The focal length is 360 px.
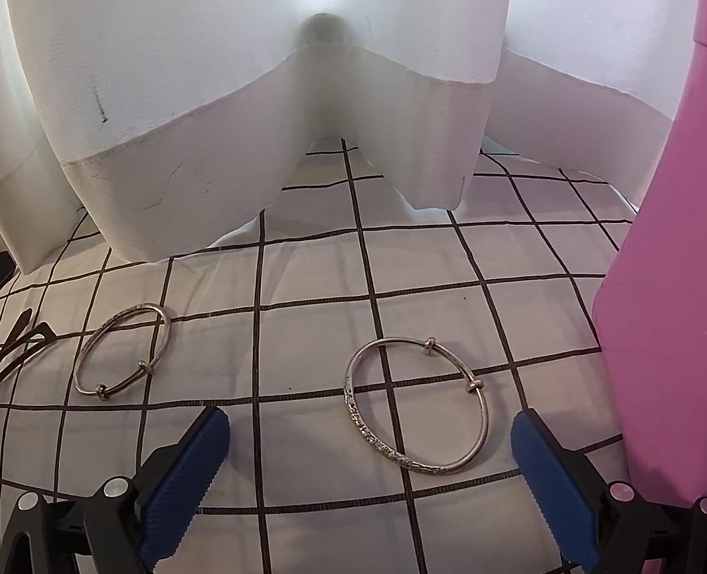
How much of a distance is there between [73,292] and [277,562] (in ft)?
0.546

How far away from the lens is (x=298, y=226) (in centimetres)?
16.8

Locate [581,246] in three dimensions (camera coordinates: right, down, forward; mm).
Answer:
(115, -24, 157)

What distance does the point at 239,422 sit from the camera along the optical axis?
11.1 centimetres

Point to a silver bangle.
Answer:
(415,403)

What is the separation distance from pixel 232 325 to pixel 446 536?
107mm

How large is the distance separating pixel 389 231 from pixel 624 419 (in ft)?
0.415

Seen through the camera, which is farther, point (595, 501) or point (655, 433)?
point (655, 433)

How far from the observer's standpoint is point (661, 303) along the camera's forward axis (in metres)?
0.081

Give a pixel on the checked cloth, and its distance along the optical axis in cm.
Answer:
(311,537), 8.8 cm

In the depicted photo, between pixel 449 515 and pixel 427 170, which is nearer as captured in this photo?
pixel 449 515

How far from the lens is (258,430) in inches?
4.32

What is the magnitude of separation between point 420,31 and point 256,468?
0.166 meters

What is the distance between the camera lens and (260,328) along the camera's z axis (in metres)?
0.134

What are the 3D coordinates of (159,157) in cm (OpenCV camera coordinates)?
(-7.5, -5.1, 11.9)

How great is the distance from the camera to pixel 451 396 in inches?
4.50

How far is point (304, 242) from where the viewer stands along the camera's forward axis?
0.162 m

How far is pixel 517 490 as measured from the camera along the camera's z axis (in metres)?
0.092
